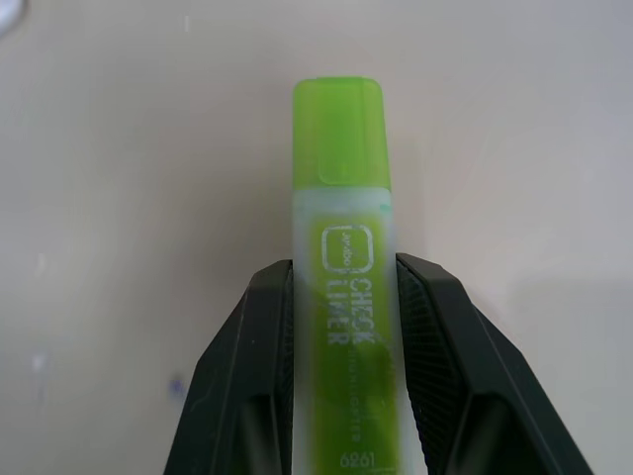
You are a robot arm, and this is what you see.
Question: If I'm looking through this camera, how far away is the spot at (475, 318)?
Answer: It's roughly 66 millimetres from the lens.

Question: From the camera, how far is the spot at (469, 327)?
Answer: I'd say 64 millimetres.

Question: How much distance separates the camera from the spot at (340, 151)?
Answer: Looks like 91 millimetres.

Question: Find the depth of the spot at (399, 454).
Answer: It's about 75 millimetres away.

Question: How far back from the lens is the spot at (317, 233)?
Answer: It's about 86 millimetres away.

Question: What's the distance between the spot at (324, 346) and the spot at (450, 283)?
Answer: I'd say 28 millimetres.

Question: distance camera the spot at (450, 283)
Answer: Approximately 73 millimetres.

Question: I want to know how far the spot at (324, 346) is from the camera.
Answer: Around 79 millimetres.

